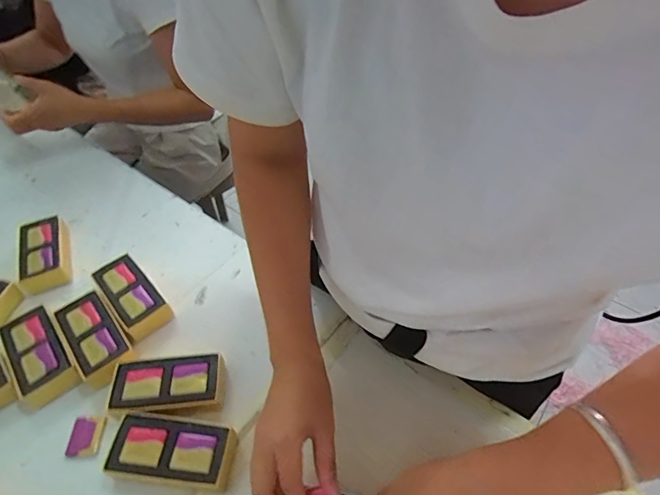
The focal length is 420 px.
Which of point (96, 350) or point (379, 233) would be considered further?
point (96, 350)

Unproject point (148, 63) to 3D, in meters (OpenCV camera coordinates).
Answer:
(-0.346, -0.350, 0.791)

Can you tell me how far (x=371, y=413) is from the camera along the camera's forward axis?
0.473 metres

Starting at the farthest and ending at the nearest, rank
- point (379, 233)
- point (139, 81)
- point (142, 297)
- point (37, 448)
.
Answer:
point (139, 81)
point (142, 297)
point (37, 448)
point (379, 233)

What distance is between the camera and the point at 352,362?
49.4 centimetres

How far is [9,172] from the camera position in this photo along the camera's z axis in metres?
0.726

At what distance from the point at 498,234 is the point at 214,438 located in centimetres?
33.5

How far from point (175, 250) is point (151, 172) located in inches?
21.54

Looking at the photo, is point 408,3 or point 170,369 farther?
point 170,369

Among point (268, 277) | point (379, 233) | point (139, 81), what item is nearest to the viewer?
point (379, 233)

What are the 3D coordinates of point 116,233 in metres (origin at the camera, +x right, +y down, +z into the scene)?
(-0.327, -0.021, 0.634)

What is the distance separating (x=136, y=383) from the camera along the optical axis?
447mm

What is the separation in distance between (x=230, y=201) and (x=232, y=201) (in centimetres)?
1.4

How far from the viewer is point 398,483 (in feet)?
1.102

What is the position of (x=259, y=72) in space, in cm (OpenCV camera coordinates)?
(-4.7, -11.7, 28.0)

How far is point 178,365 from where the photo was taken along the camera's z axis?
1.506ft

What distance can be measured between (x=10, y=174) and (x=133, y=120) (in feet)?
0.743

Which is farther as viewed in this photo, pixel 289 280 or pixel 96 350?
pixel 96 350

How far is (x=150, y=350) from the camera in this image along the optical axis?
486 millimetres

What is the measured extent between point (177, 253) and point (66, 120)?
1.268 feet

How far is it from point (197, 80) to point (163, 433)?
1.089 ft

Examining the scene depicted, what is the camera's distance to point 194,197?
3.615ft

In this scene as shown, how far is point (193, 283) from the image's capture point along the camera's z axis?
0.567 meters
